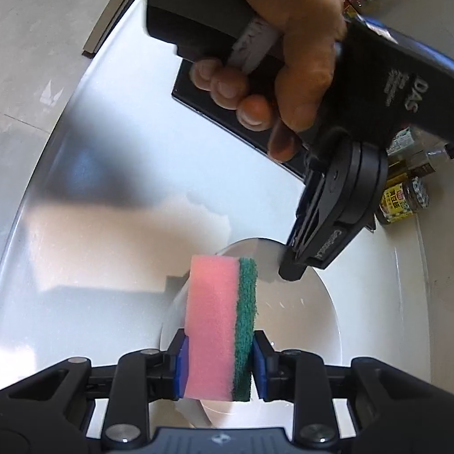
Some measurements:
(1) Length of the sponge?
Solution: That's around 6.2 cm.
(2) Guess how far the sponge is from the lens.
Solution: Around 13.5 cm.
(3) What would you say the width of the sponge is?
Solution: It's about 2.9 cm across.
